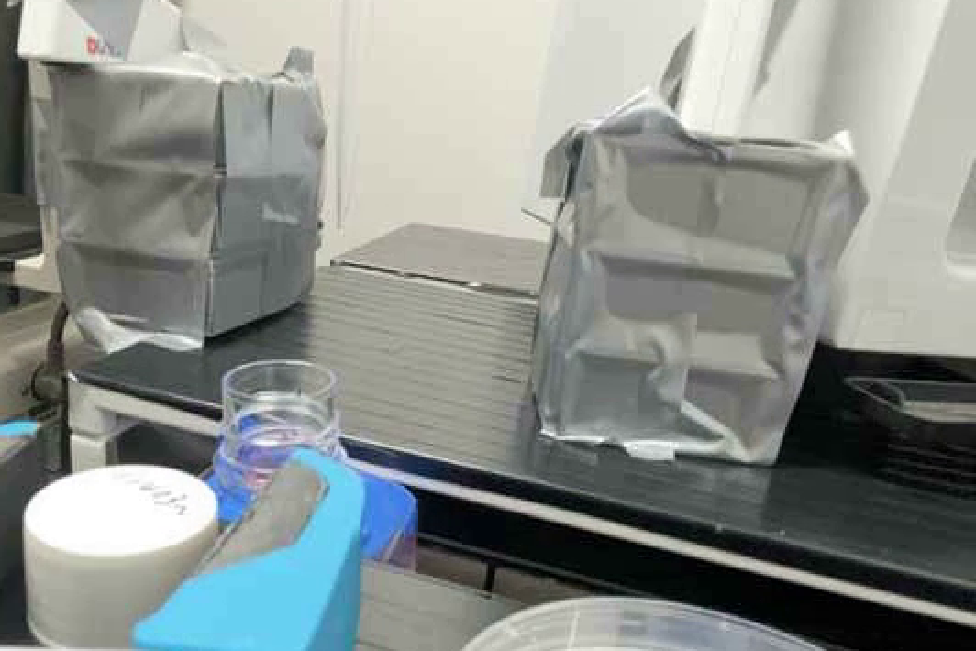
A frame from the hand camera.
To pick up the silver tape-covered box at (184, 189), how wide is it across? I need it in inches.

5.1 in

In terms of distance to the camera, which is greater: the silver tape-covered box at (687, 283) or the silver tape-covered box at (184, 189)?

the silver tape-covered box at (184, 189)

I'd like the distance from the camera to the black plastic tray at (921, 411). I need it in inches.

11.5 in

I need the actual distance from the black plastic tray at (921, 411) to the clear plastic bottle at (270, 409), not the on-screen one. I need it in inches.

9.2 in

